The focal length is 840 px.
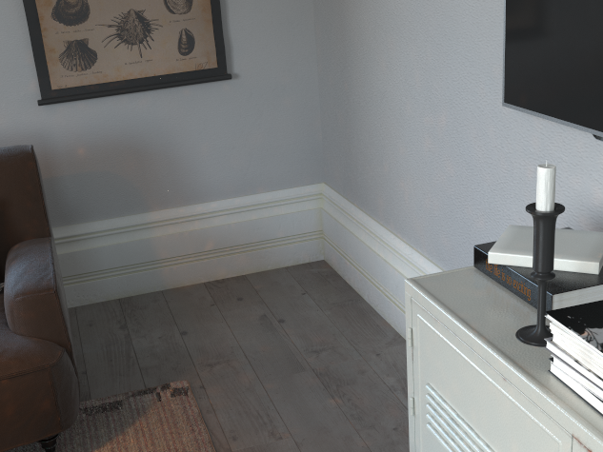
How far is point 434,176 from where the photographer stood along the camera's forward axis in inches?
108

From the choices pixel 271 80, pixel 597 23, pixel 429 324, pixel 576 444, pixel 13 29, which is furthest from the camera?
pixel 271 80

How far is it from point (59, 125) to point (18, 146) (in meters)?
0.52

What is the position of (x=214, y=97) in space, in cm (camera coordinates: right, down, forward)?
(-37, -54, 357)

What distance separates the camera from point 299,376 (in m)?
2.89

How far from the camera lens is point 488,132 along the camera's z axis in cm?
236

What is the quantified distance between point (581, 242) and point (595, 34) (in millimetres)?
458

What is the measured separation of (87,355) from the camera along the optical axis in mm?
3155

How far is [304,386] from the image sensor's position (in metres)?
2.82

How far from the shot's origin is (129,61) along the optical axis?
3386mm

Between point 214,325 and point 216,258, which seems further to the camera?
point 216,258

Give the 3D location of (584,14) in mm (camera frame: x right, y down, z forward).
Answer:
(589, -440, 1820)

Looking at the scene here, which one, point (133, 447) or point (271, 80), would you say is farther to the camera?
point (271, 80)

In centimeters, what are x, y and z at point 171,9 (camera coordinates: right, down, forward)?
(-52, -86, 338)

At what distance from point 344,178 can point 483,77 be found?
129cm

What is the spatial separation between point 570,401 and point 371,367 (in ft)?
5.54

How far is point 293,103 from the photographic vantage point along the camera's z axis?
3685mm

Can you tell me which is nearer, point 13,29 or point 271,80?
point 13,29

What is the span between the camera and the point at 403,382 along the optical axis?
2807mm

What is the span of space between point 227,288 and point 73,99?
1021mm

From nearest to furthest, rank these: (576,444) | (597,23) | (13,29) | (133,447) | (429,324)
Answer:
(576,444) → (429,324) → (597,23) → (133,447) → (13,29)

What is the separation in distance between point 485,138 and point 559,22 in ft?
1.71

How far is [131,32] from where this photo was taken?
11.0 feet
